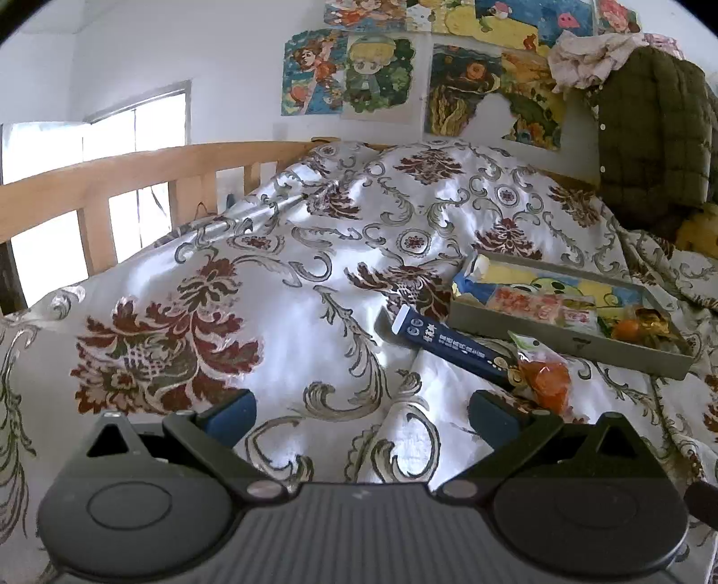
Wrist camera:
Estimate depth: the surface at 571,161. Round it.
About 39 inches
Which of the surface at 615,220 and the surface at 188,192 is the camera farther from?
The surface at 615,220
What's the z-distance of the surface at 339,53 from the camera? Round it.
About 38 inches
